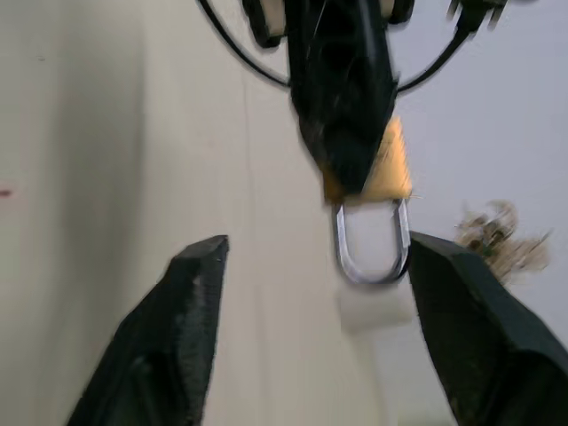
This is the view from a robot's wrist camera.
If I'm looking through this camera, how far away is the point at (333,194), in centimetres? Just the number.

9.4

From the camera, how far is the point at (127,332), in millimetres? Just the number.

64

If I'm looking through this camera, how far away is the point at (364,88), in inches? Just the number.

3.4

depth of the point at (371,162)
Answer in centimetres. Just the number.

9.0

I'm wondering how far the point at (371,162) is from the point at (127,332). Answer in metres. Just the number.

0.068

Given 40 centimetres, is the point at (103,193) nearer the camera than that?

yep

